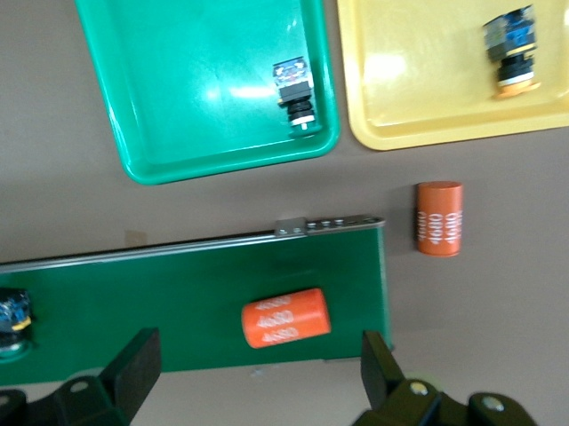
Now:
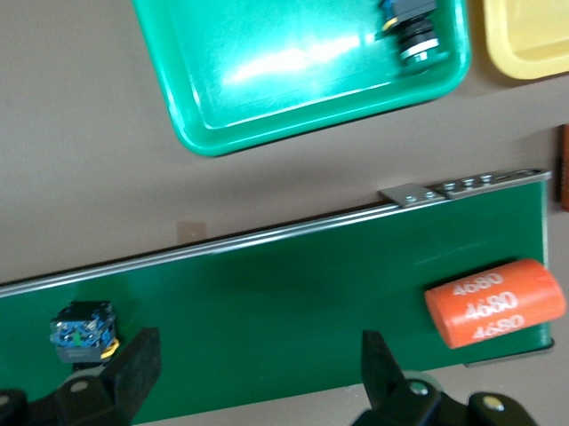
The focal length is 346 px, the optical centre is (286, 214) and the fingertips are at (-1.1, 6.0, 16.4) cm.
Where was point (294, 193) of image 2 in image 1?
[214, 217]
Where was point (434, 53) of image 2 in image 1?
[311, 125]
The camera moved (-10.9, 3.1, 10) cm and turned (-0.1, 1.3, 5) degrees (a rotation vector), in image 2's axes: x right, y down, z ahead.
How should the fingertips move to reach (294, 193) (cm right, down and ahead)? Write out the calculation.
Match in image 1: (214, 217)
Lens distortion: small
With the camera's turn undone = (214, 217) rotated by (0.1, -1.3, -5) degrees = (206, 223)
Shift in x = 206 - 294 = -88 px
Pixels from centre = 206 - 286 = -80 px
Depth = (focal length · move right - pixels from centre · move ahead) / shift = (346 · (-10.9) - (-80) · 10) / (-88) = (-3771.4 - (-800)) / (-88) = -2971.4 / (-88) = 33.8 cm
Right of the camera = (x - centre x) · depth / focal length = (294 - 286) · 33.8 / 346 = 0.8 cm
Down from the camera = (y - centre y) · depth / focal length = (193 - 214) · 33.8 / 346 = -2.1 cm
From the fingertips = (right, down, depth) - fingertips = (0.8, -2.1, 33.8) - (-1.1, 6.0, 16.4) = (1.9, -8.1, 17.4) cm
Is that point where the fingertips would close? no
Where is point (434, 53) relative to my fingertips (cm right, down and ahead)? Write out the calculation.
Match in image 1: (311, 125)
Lens distortion: small
With the camera's turn undone = (311, 125) rotated by (0.1, -1.3, -5) degrees = (295, 123)
Shift in x = 295 - 434 = -139 px
Pixels from centre = 295 - 286 = 9 px
Depth = (focal length · move right - pixels from centre · move ahead) / shift = (346 · (-10.9) - 9 · 10) / (-139) = (-3771.4 - 90) / (-139) = -3861.4 / (-139) = 27.8 cm
Right of the camera ≈ 12.0 cm
Down from the camera ≈ -13.1 cm
From the fingertips = (right, down, depth) - fingertips = (12.0, -13.1, 27.8) - (-1.1, 6.0, 16.4) = (13.1, -19.1, 11.4) cm
Is that point where the fingertips would close? no
